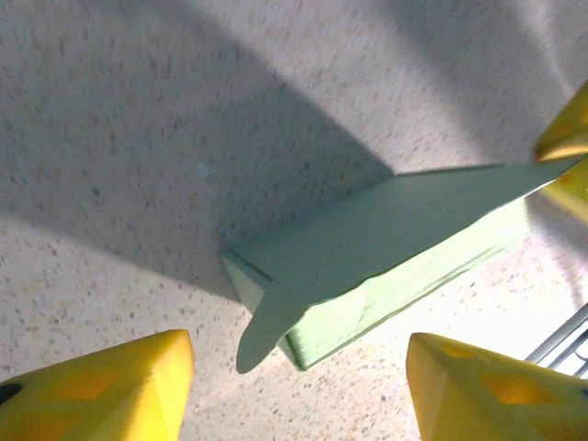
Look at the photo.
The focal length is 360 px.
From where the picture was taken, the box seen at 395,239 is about 14.3 centimeters away.
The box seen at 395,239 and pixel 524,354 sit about 29.0 centimeters from each other.
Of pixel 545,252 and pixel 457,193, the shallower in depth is pixel 457,193.
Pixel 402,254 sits 12.5 centimeters from the camera.
